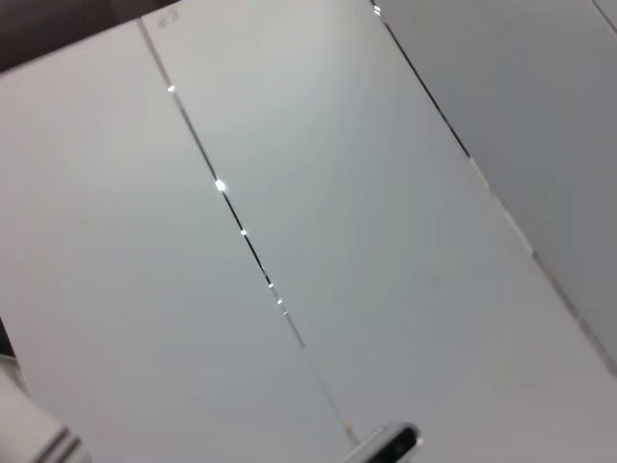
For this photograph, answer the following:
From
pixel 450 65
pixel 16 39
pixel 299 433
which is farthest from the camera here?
pixel 16 39

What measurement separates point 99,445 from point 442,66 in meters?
0.83

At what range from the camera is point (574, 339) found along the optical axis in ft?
3.09

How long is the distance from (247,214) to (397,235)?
0.25 metres

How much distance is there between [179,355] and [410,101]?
0.59m

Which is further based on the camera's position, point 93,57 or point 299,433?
point 93,57

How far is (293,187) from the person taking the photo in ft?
3.24

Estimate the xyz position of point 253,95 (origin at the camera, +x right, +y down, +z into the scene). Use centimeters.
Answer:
(-11.0, -24.2, 103.4)

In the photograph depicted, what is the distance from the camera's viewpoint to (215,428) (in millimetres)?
874

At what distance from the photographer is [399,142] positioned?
1.03 m

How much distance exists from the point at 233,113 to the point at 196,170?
124 millimetres

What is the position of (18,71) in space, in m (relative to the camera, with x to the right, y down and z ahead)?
(-0.512, -0.279, 1.020)

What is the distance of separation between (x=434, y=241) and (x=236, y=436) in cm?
44.0

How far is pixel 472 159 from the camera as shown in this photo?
3.338 feet

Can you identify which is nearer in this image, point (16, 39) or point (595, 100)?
point (595, 100)

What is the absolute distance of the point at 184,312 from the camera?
918mm

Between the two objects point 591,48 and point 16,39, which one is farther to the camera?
point 16,39

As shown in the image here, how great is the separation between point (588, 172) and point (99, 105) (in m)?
0.83

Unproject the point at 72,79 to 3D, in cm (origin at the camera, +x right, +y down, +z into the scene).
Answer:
(-41.9, -26.5, 102.0)

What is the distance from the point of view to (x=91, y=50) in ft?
3.41

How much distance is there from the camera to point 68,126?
994 millimetres

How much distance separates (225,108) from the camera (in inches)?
40.27

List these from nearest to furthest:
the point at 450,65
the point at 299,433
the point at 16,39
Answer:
1. the point at 299,433
2. the point at 450,65
3. the point at 16,39
